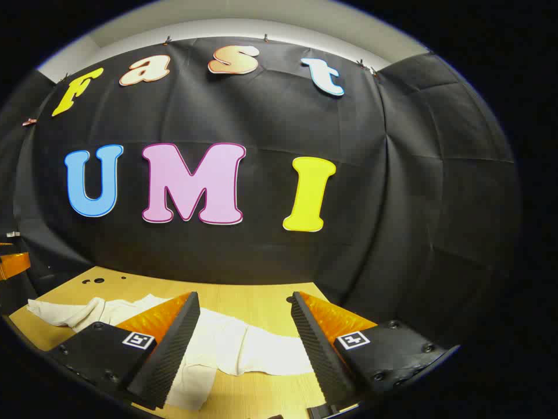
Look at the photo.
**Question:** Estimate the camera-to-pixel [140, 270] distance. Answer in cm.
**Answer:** Roughly 61.3 cm

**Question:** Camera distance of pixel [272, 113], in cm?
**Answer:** Roughly 59.4 cm

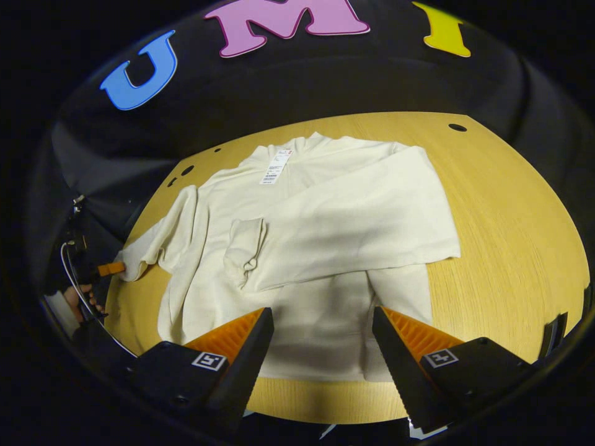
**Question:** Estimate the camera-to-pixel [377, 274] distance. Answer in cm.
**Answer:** Roughly 18.9 cm

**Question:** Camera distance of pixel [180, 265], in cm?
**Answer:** Roughly 29.0 cm

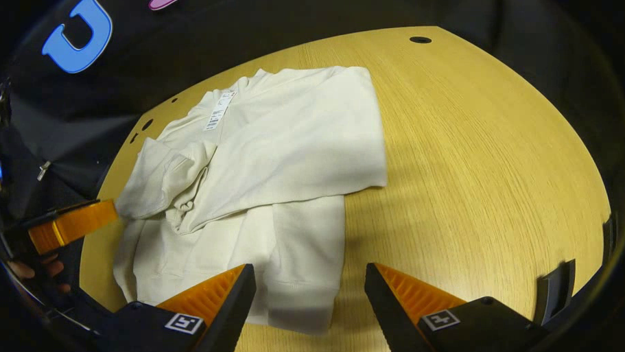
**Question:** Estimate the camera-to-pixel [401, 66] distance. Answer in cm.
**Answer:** Roughly 35.0 cm

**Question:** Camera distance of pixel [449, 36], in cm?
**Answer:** Roughly 40.1 cm

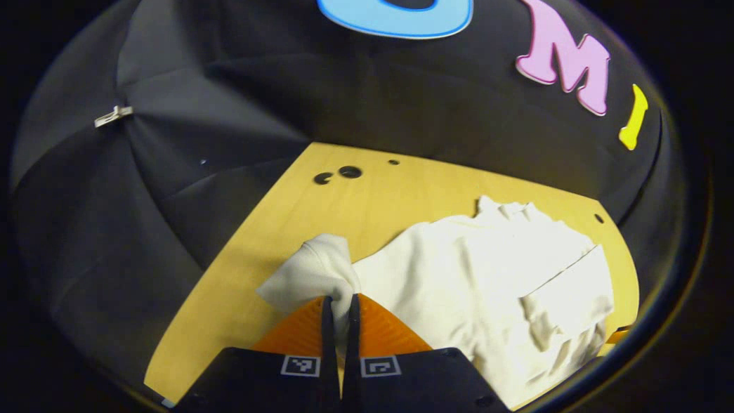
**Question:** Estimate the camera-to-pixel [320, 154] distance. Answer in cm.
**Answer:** Roughly 58.3 cm

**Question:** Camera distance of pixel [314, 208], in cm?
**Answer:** Roughly 40.7 cm

